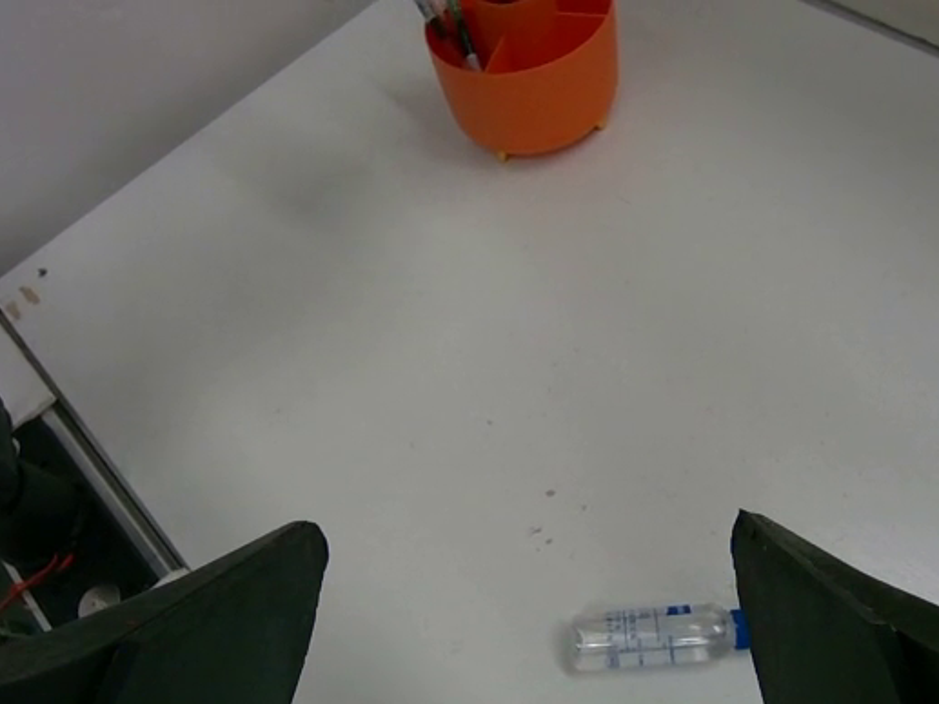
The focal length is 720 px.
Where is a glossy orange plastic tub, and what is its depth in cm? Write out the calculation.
Pixel: (542, 91)
Endpoints: (440, 79), (616, 79)
Size in the image = 616 - 440 = 176 px
True size ≈ 13.9 cm
Distance = focal length * true size / size in the image = 720 * 13.9 / 176 = 56.9 cm
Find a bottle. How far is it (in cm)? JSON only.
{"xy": [680, 634], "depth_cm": 39.4}
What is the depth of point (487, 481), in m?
0.482
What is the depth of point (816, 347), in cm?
48.8
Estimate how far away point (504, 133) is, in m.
0.567
